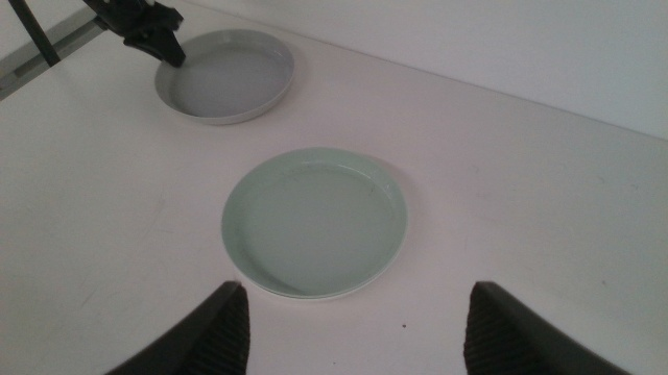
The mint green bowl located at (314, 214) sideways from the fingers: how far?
2.9cm left or so.

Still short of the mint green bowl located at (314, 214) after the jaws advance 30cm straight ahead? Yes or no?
Yes.

